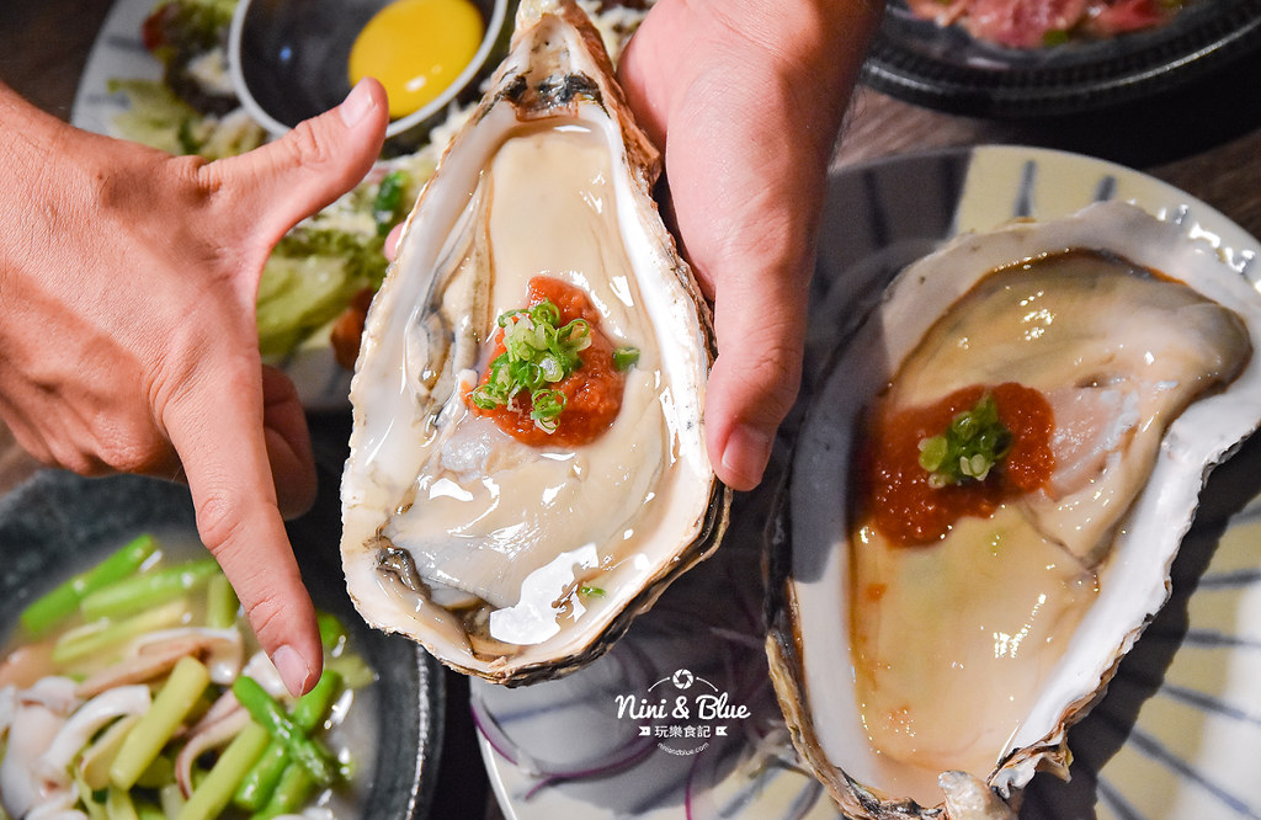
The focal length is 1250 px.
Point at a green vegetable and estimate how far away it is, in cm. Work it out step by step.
Position in the image: (148, 590)
Opposite edges: (83, 611), (218, 566)
Apparent span = sqrt((218 - 83)^2 + (611 - 566)^2) = 142 px
Real span: about 4.2 cm
Depth = focal length * real span / apparent span = 1250 * 4.2 / 142 = 37.0 cm
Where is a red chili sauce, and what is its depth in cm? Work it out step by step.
Position in the image: (948, 504)
Opposite edges: (860, 501), (1052, 420)
Apparent span = sqrt((1052 - 860)^2 + (501 - 420)^2) = 208 px
Real span: about 4.9 cm
Depth = focal length * real span / apparent span = 1250 * 4.9 / 208 = 29.4 cm
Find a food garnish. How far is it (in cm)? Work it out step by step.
Position in the image: (533, 361)
Opposite edges: (493, 409), (559, 310)
Apparent span = sqrt((559 - 493)^2 + (409 - 310)^2) = 119 px
Real span: about 2.7 cm
Depth = focal length * real span / apparent span = 1250 * 2.7 / 119 = 28.4 cm
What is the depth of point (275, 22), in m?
0.418
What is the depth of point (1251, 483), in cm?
28.6
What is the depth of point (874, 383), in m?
0.304
